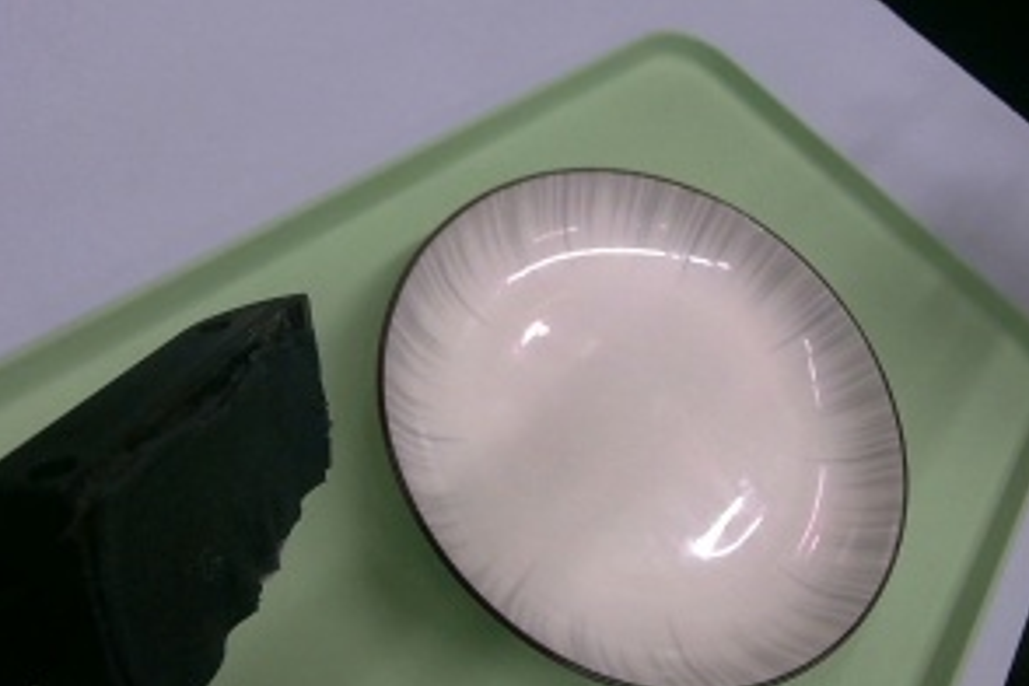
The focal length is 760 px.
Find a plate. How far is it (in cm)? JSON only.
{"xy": [642, 411], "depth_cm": 27.1}
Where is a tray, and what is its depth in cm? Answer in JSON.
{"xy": [372, 642], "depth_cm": 20.6}
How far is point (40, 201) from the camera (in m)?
0.24
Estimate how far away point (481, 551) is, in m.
0.22
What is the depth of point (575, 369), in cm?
26.9
